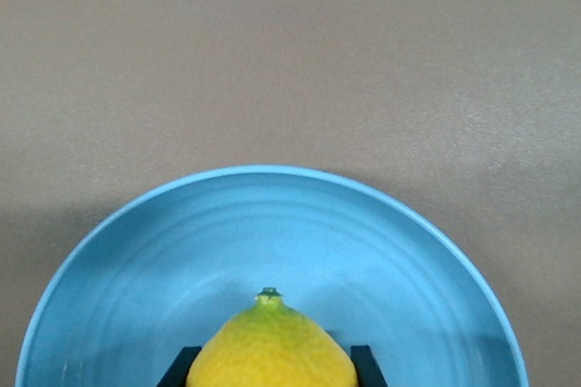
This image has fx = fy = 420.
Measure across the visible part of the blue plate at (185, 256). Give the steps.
Actual span ≈ 16.4 cm
Edge pixels: (44, 293), (496, 299)
Span in pixels = √((496 - 44)² + (299 - 293)²) = 452 px
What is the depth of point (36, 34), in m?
0.182
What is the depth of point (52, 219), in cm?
18.5
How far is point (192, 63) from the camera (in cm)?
17.8
